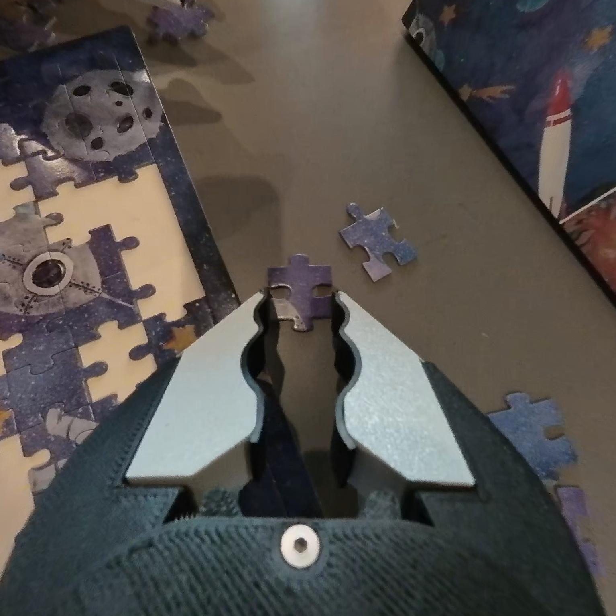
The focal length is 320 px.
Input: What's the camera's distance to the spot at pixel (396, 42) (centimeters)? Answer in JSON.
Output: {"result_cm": 20.4}
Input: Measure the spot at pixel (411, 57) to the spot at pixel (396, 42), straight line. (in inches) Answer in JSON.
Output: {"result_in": 0.5}
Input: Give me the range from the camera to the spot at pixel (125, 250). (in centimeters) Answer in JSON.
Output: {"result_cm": 15.9}
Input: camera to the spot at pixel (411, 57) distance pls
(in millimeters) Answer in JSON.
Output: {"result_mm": 201}
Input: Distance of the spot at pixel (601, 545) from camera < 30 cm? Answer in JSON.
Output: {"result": true}
